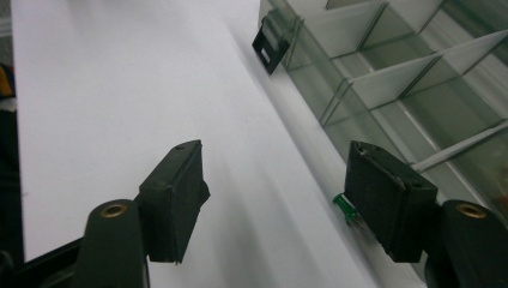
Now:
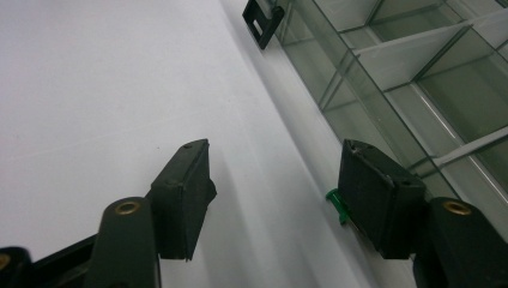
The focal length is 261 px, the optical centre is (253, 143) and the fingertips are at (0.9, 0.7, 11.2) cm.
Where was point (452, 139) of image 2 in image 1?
[431, 147]
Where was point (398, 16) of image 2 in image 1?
[384, 41]
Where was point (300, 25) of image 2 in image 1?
[301, 53]
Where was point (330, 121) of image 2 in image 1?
[329, 135]
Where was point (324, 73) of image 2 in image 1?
[322, 94]
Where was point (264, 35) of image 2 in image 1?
[271, 63]
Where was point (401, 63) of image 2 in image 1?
[388, 85]
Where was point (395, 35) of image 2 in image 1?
[382, 59]
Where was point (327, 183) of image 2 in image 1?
[330, 189]
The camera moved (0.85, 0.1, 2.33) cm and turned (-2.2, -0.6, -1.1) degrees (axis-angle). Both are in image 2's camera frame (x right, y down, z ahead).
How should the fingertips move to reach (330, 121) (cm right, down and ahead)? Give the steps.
Same point in image 1: (329, 135)
Lens distortion: small
Without the rotation = (329, 135) rotated by (2.2, 0.6, 1.1) degrees = (332, 126)
Shift in y = 126 - 121 = 5 px, too small to triangulate
Estimated depth ≈ 13.3 cm
Right of the camera = (x - centre x) * depth / focal length = (330 - 253) * 13.3 / 261 = 3.9 cm
Down from the camera = (y - centre y) * depth / focal length = (121 - 143) * 13.3 / 261 = -1.1 cm
Offset = (right, down, depth) - fingertips = (3.9, -1.1, 13.3) - (0.9, 0.7, 11.2) = (3.0, -1.8, 2.1) cm
Between the fingers? no
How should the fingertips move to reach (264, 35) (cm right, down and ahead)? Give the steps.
Same point in image 1: (271, 63)
Lens distortion: small
Without the rotation = (271, 63) rotated by (2.2, 0.6, 1.1) degrees = (276, 52)
Shift in y = 52 - 35 = 17 px
Pixels from centre = 52 - 143 = -91 px
Depth = (focal length * move down - pixels from centre * move ahead) / shift = (261 * 0.1 - (-91) * 2.33) / 17 = (26.1 - (-212.03)) / 17 = 238.13 / 17 = 14.0 cm
Right of the camera = (x - centre x) * depth / focal length = (264 - 253) * 14.0 / 261 = 0.6 cm
Down from the camera = (y - centre y) * depth / focal length = (35 - 143) * 14.0 / 261 = -5.8 cm
Offset = (right, down, depth) - fingertips = (0.6, -5.8, 14.0) - (0.9, 0.7, 11.2) = (-0.3, -6.5, 2.8) cm
Between the fingers? no
